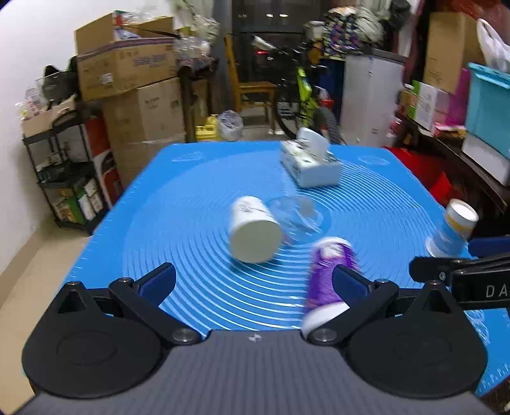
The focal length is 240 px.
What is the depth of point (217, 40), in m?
1.720
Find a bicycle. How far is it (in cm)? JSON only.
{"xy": [289, 108], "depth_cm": 127.4}
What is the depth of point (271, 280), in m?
0.285
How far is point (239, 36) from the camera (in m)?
2.468
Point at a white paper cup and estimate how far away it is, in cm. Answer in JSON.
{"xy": [255, 232], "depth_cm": 28.2}
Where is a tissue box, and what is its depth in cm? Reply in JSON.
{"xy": [310, 172], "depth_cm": 43.5}
